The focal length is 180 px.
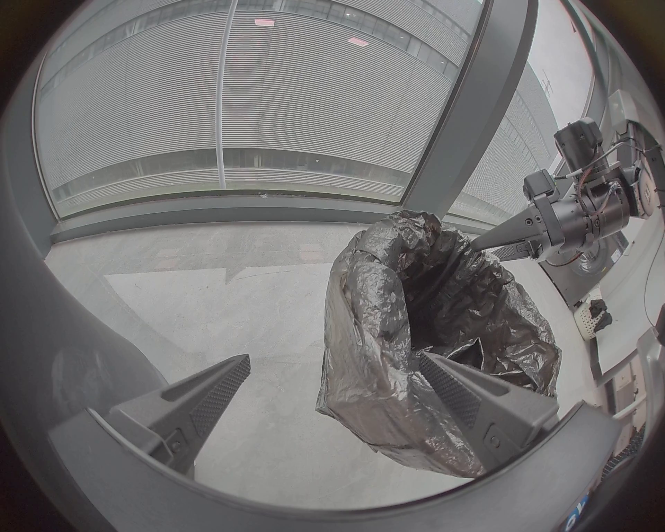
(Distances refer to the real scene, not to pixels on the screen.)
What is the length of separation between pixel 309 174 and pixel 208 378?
555 mm

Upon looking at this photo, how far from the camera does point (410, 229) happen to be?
15.2 centimetres

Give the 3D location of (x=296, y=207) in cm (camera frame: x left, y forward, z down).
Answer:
(10.2, 49.4, -17.1)

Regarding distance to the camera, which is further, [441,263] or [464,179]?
[464,179]

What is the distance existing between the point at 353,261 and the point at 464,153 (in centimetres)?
56.5

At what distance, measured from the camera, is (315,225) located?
532 mm

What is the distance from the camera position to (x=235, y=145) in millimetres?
379

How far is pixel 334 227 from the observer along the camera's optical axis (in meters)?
0.545

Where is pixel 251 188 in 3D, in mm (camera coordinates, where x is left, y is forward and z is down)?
(242, 484, -233)

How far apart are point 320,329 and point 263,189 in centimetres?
43.3

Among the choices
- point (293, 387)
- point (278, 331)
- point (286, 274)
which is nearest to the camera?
point (293, 387)

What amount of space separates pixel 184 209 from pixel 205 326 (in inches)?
12.97

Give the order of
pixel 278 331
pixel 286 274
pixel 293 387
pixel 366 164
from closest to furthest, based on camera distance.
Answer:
pixel 293 387, pixel 278 331, pixel 286 274, pixel 366 164

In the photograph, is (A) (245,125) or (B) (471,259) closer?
(B) (471,259)

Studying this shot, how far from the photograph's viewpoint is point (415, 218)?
0.167m

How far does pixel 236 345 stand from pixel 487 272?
1.250 ft

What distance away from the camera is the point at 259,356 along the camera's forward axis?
0.266 metres

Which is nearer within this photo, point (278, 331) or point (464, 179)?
point (278, 331)

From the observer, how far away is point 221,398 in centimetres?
6.2

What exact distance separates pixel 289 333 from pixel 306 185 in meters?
0.436

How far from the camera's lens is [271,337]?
294 mm

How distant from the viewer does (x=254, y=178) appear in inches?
18.27

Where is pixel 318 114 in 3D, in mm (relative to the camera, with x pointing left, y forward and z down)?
(36, 379, -395)
